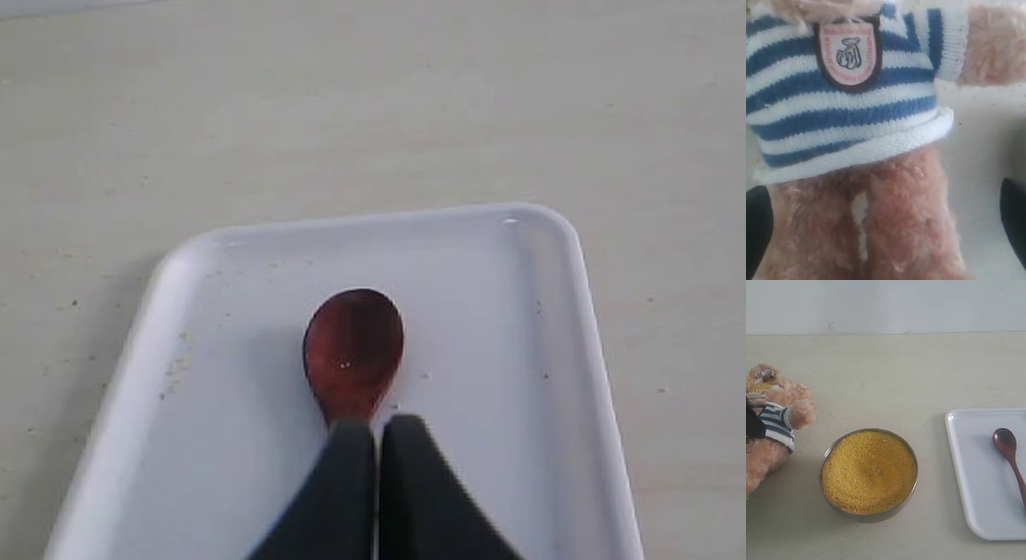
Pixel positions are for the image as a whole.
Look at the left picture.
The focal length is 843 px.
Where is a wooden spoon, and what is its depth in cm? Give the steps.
Location: (356, 349)
Edges: (304, 360), (401, 351)
Apparent span = sqrt((401 - 304)^2 + (360 - 351)^2) = 97 px
Actual span: about 3.9 cm
Depth = focal length * actual span / apparent span = 843 * 3.9 / 97 = 33.9 cm
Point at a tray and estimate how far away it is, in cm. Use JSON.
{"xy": [180, 442], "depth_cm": 33.2}
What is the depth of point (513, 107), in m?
0.478
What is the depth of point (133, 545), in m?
0.301
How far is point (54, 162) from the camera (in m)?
0.509
